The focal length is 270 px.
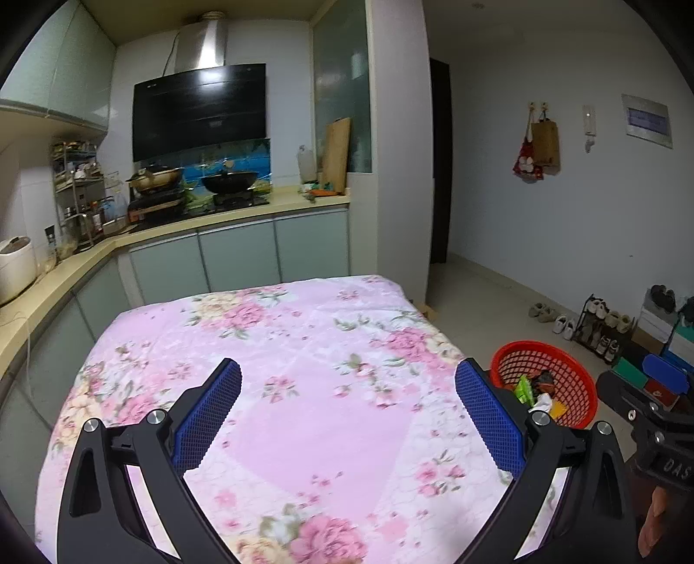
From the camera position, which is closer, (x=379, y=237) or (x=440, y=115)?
(x=379, y=237)

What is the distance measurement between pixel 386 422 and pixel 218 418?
0.773 ft

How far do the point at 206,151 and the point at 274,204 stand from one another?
730 millimetres

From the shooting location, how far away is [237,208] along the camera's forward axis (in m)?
1.15

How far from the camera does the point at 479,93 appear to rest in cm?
162.5

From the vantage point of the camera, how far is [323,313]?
1.572ft

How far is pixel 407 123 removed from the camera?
0.98 metres

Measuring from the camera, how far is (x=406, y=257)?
1.25 meters

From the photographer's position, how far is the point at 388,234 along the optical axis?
1.16m

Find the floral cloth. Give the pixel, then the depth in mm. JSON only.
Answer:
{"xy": [303, 369], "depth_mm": 356}

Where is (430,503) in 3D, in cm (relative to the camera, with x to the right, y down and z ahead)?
(7.7, 19.6, 17.5)

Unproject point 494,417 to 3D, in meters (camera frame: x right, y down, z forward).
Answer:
(0.049, 0.043, 0.071)

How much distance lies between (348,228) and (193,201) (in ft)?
3.32

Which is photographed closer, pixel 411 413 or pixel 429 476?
pixel 429 476

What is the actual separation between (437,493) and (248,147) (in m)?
1.81

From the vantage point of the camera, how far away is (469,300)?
6.105 feet

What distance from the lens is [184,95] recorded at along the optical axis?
102.7cm

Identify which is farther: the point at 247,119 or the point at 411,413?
the point at 247,119
